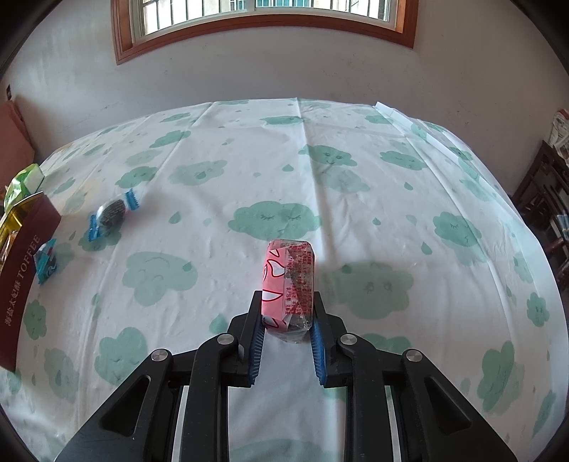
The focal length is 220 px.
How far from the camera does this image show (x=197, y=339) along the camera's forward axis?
0.379 feet

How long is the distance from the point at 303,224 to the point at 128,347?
6.33 inches

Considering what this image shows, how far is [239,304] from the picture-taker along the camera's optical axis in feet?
0.432

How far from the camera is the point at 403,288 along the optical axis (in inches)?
5.43

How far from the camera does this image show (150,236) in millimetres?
163

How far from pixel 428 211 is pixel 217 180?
218 mm

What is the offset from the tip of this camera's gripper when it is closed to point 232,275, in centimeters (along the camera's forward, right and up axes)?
(1.5, -3.7, 1.3)

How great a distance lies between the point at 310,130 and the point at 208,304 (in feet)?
0.868

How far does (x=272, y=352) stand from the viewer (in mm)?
113

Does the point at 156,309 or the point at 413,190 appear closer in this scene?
the point at 156,309

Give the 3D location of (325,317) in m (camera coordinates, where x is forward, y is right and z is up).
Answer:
(0.093, 0.018, -0.034)

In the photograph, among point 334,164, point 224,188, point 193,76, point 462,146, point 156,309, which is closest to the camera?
point 156,309

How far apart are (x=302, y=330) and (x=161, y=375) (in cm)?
6.4

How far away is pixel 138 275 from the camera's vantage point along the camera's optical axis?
0.140m

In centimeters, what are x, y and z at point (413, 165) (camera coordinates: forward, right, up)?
(24.1, 16.8, 9.9)

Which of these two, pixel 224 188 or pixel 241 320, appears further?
pixel 224 188

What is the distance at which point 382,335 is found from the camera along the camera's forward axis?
0.118 m

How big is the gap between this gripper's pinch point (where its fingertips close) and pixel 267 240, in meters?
0.051

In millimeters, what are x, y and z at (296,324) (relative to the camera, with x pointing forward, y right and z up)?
(93, 5, -37)

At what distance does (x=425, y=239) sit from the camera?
16.5cm

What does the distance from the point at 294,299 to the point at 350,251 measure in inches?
2.95

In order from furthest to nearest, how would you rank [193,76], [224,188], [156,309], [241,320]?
[193,76]
[224,188]
[156,309]
[241,320]

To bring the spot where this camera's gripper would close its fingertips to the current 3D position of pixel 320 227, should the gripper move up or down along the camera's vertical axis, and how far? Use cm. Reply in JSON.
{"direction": "up", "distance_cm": 4.7}

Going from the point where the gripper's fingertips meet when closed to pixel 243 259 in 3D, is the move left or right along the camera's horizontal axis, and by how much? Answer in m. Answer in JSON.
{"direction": "left", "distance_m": 0.030}

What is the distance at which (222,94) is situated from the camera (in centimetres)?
88.8

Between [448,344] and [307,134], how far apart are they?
28.4cm

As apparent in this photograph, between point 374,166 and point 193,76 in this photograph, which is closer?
point 374,166
